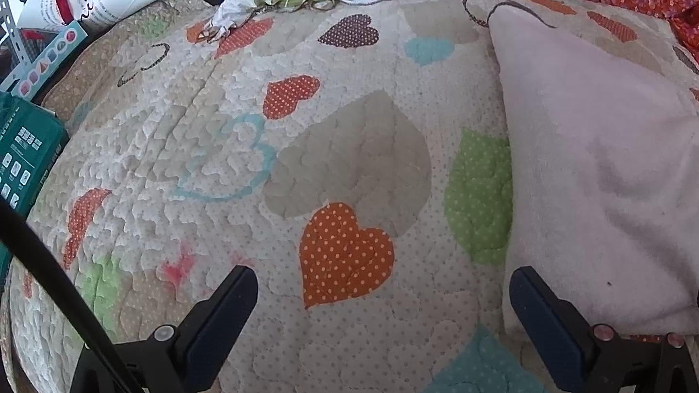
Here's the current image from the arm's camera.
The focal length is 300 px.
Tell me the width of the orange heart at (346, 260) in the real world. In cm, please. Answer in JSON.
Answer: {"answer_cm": 5.3}
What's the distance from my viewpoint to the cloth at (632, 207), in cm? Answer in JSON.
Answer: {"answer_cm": 12.0}
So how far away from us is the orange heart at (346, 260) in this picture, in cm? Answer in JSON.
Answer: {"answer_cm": 15.8}
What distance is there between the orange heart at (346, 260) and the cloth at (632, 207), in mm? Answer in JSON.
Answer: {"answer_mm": 162}
